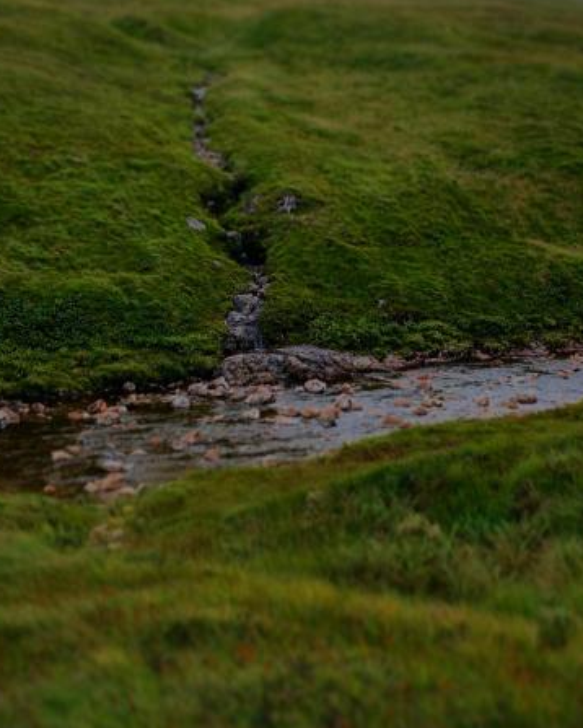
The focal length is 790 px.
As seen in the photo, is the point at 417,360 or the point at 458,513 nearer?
the point at 458,513

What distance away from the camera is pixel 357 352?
36.1 metres

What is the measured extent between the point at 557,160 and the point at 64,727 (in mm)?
58590

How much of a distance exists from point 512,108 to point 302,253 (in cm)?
3667

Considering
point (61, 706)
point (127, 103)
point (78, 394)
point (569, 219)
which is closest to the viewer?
point (61, 706)

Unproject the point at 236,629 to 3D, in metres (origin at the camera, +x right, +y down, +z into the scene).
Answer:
(-0.66, 3.24, 9.98)

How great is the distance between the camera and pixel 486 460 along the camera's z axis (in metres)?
16.6

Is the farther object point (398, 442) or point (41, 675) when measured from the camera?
point (398, 442)

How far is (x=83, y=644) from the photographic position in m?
9.95

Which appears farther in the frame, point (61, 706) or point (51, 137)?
point (51, 137)

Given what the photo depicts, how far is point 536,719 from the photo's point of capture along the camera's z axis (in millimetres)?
7800

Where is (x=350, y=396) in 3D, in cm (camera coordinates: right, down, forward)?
(231, 124, 3065)

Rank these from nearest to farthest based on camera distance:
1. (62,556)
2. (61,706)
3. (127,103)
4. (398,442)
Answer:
(61,706), (62,556), (398,442), (127,103)

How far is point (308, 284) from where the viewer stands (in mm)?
40668

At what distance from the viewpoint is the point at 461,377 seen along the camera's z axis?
33.7 metres

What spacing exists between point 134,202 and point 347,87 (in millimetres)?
36401

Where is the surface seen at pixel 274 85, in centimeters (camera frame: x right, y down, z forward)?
(-167, -2706, 7550)

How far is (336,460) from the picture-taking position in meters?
20.0

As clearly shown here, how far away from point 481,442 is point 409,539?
230 inches

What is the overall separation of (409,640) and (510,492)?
21.3 feet

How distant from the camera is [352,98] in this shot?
2845 inches

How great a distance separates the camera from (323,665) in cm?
886

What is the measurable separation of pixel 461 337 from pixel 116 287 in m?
16.9
